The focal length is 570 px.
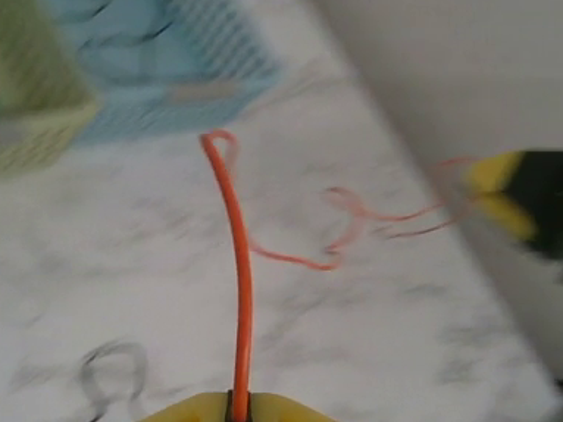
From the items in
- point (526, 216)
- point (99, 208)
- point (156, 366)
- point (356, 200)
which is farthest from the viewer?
point (356, 200)

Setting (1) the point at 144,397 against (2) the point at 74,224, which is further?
(2) the point at 74,224

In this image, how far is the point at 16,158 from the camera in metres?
0.409

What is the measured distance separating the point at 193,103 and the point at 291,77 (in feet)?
0.816

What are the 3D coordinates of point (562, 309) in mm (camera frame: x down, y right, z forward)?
(125, 353, 743)

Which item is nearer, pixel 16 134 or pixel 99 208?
pixel 16 134

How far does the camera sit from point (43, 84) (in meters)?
0.440

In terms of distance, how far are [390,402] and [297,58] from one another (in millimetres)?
442

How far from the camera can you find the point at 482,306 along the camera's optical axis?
699 mm

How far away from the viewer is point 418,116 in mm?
828

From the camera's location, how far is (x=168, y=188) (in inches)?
20.30

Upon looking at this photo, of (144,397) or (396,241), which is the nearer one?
(144,397)

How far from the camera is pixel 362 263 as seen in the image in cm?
61.5

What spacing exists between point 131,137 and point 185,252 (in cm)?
11.8

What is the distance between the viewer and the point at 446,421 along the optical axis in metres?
0.562

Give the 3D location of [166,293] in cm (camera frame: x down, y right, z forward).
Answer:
(6.7, -9.3, 45.7)

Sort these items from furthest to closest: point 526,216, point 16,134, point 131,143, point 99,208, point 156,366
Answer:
1. point 131,143
2. point 99,208
3. point 156,366
4. point 526,216
5. point 16,134

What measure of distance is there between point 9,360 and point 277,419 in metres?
0.339

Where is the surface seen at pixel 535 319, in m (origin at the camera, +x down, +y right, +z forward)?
(0.142, 0.329, 0.763)

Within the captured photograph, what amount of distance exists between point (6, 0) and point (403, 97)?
549 mm

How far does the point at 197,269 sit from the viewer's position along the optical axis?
0.487 meters

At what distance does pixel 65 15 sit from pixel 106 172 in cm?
17.7

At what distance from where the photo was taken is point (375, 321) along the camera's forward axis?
58.0cm
